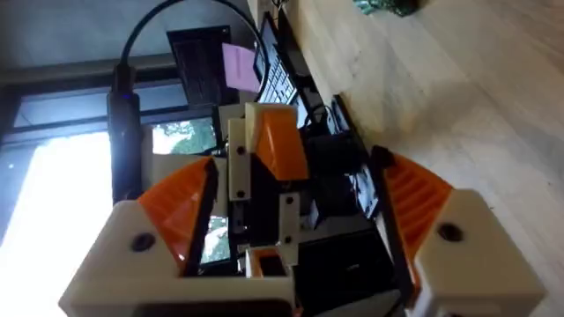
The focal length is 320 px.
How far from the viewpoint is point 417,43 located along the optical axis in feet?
1.016

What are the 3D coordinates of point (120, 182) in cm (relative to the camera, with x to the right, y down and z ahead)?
(-16.3, 2.8, 31.7)

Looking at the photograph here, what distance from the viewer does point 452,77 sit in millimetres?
268

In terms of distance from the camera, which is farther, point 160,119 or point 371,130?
point 160,119

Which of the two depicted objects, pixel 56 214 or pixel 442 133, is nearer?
pixel 442 133

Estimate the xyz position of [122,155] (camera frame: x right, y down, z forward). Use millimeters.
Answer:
(-162, 1, 318)

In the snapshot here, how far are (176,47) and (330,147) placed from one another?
181.4 cm

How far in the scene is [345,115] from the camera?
49.7 cm

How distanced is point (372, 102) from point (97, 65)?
12.649ft

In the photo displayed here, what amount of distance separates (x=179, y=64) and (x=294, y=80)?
5.205 ft

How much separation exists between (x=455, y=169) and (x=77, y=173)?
3691 millimetres

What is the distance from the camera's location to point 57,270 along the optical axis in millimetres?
2750

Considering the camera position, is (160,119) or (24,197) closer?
(24,197)

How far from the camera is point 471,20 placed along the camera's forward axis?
0.793 feet

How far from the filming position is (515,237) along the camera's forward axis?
228 mm

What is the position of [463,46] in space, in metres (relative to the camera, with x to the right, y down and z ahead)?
(0.139, -0.085, 0.252)

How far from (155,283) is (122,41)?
3.881 meters

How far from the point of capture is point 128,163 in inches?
12.61

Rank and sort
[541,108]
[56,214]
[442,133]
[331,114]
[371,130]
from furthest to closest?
[56,214] > [331,114] > [371,130] > [442,133] > [541,108]

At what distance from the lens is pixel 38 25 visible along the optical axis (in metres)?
2.976

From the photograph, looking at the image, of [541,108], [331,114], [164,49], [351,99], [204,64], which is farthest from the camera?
[164,49]

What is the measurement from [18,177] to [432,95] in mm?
3894

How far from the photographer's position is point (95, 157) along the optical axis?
333.1 cm
